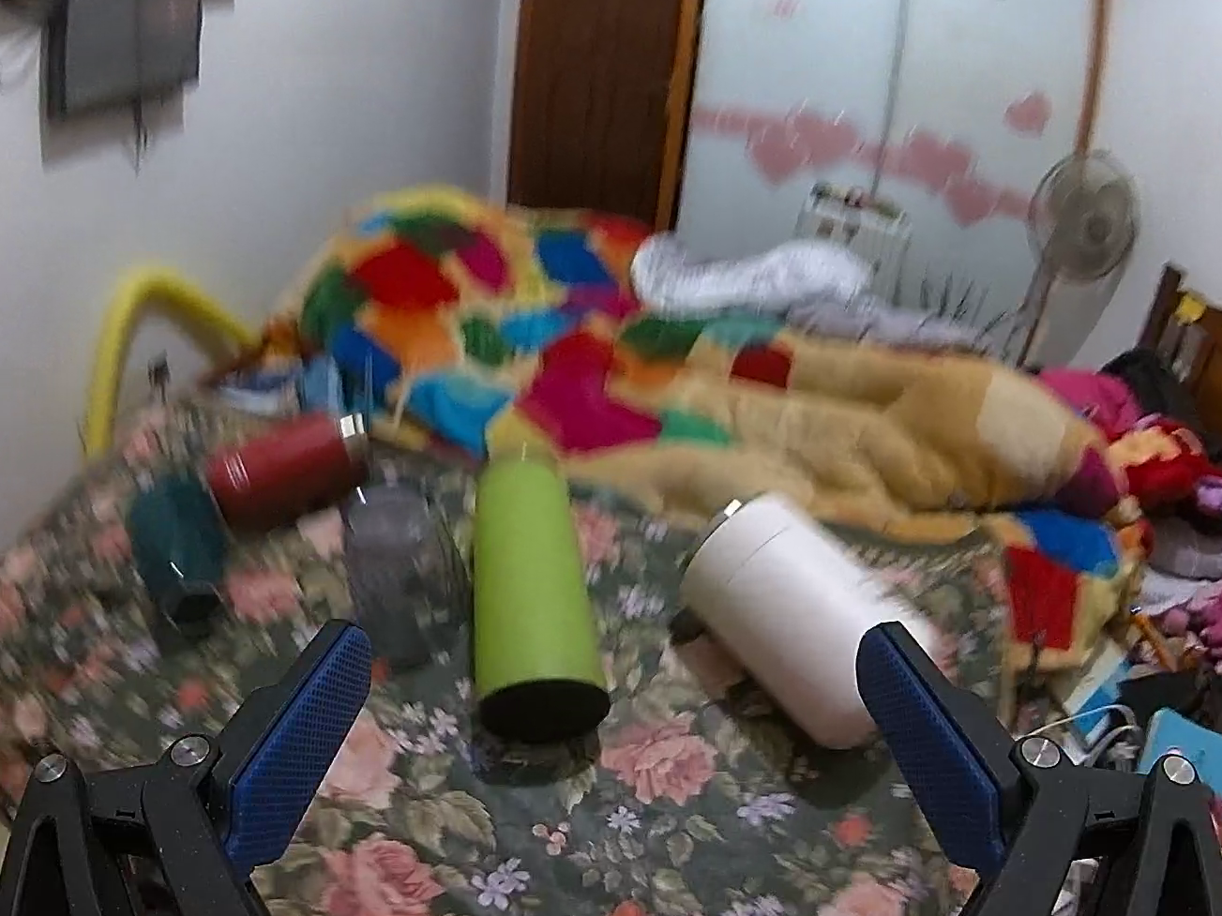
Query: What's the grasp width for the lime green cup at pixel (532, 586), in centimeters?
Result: 6.1 centimeters
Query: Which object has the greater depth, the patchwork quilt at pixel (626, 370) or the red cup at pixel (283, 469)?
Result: the patchwork quilt
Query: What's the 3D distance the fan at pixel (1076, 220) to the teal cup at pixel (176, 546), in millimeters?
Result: 1934 millimeters
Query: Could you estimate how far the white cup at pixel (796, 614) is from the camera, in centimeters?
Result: 26.5 centimeters
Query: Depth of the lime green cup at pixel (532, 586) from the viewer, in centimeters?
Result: 28.5 centimeters
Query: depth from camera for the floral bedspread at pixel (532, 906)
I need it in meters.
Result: 0.206 meters
